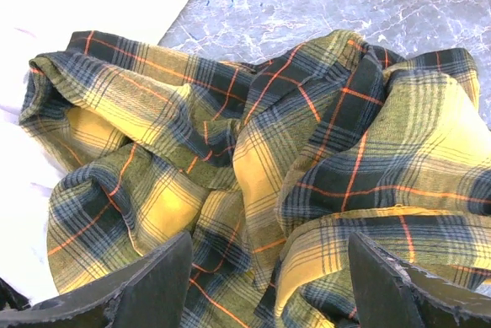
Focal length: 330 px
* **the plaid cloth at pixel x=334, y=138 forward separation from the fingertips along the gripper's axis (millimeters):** 77
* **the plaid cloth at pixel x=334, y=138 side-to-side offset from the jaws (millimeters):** right 41
